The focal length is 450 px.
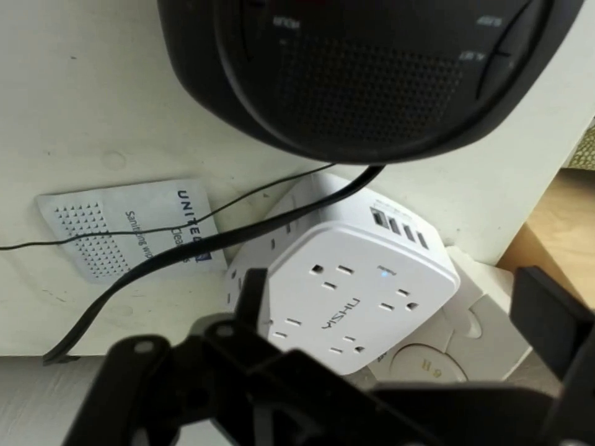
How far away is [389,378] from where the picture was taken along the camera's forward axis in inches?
11.43

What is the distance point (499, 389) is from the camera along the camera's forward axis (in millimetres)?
94

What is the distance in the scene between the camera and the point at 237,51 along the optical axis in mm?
132

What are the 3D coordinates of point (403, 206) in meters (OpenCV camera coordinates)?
(0.058, -0.009, 0.245)

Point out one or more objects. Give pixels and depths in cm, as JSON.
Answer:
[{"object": "alarm clock", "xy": [367, 93], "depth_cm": 14.6}]

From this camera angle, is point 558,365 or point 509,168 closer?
point 558,365

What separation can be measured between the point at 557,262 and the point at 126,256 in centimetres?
25.0

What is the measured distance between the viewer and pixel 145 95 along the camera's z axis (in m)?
0.190

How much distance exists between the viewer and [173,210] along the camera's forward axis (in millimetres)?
228

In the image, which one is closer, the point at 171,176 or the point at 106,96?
the point at 106,96

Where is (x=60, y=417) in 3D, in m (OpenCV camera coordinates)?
(-0.162, 0.134, 0.315)

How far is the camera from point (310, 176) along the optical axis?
0.220 meters

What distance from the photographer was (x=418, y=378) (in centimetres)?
27.2

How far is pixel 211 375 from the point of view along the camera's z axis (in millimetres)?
114

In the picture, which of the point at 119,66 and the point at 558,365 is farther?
the point at 119,66

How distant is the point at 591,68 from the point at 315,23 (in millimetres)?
149

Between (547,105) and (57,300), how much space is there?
281mm

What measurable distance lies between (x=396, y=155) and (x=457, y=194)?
0.296ft
